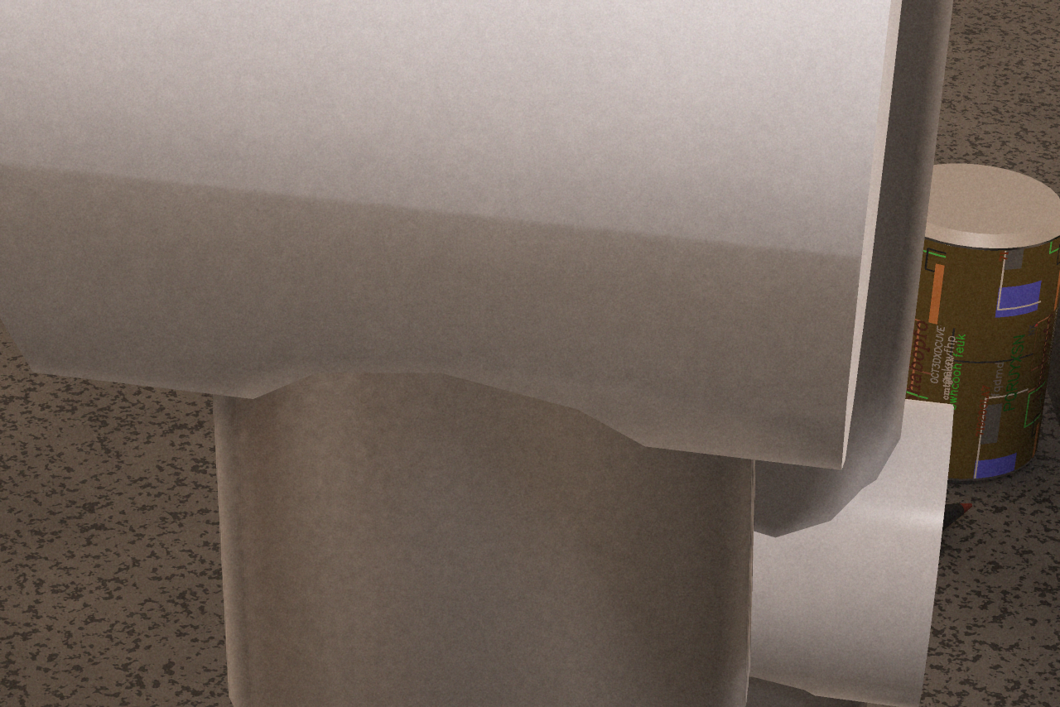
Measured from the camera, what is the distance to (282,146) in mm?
229

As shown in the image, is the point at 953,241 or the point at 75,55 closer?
the point at 75,55

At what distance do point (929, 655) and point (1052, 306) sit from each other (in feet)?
0.536

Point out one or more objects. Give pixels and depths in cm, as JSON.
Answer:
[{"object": "can", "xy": [987, 314], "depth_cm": 100.9}]

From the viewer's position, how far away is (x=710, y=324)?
23.1cm

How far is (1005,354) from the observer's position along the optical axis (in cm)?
101.9

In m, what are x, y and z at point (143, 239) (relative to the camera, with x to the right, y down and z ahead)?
(-0.035, -0.010, 0.237)

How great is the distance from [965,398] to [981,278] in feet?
0.171

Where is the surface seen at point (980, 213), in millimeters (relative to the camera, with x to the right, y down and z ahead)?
(173, -54, 1014)

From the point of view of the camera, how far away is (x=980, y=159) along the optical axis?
52.65 inches

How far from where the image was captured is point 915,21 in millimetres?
529

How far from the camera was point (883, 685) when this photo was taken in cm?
61.2

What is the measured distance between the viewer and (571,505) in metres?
0.249

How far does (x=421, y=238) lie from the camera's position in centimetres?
23.1

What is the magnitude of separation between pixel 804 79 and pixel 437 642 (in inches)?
2.69

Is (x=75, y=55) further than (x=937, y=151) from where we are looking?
No

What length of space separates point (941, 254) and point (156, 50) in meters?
0.795
